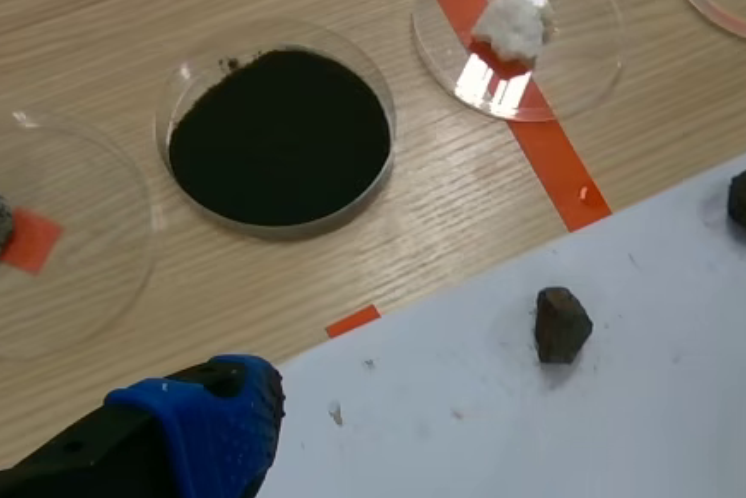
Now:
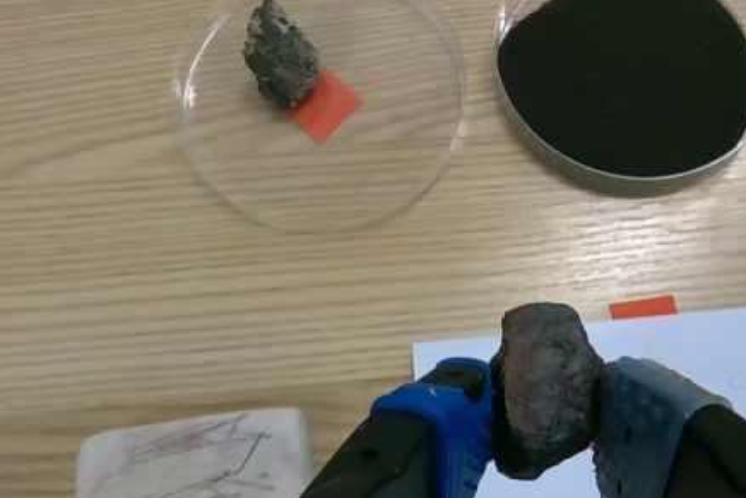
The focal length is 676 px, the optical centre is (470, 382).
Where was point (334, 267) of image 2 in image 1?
[83, 374]
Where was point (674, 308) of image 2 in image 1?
[377, 314]
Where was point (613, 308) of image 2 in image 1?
[328, 330]
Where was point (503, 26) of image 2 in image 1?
[164, 131]
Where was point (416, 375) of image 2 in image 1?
hidden
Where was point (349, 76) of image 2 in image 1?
[43, 209]
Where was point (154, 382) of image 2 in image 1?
out of view
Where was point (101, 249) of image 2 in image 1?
out of view
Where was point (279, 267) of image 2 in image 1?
[33, 391]
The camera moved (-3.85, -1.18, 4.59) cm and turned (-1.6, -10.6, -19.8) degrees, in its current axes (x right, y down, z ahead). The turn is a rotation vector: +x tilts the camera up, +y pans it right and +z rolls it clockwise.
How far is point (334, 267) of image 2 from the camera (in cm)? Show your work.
In image 1: (83, 374)
Lens distortion: small
With the camera's turn undone = (83, 374) rotated by (1.6, 10.6, 19.8) degrees = (258, 256)
Shift in x = 258 − 334 = -76 px
Pixels from centre = 258 − 470 = -212 px
Depth = (focal length × move right − pixels from centre × move ahead) ÷ shift = (676 × (-3.85) − (-212) × 4.59) ÷ (-76) = (-2602.6 − (-973.08)) ÷ (-76) = -1629.52 ÷ (-76) = 21.4 cm
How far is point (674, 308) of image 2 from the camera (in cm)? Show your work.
In image 1: (377, 314)
Lens distortion: small
With the camera's turn undone = (377, 314) rotated by (1.6, 10.6, 19.8) degrees = (532, 290)
Shift in x = 532 − 674 = -142 px
Pixels from centre = 532 − 470 = 62 px
Depth = (focal length × move right − pixels from centre × move ahead) ÷ shift = (676 × (-3.85) − 62 × 4.59) ÷ (-142) = (-2602.6 − 284.58) ÷ (-142) = -2887.18 ÷ (-142) = 20.3 cm
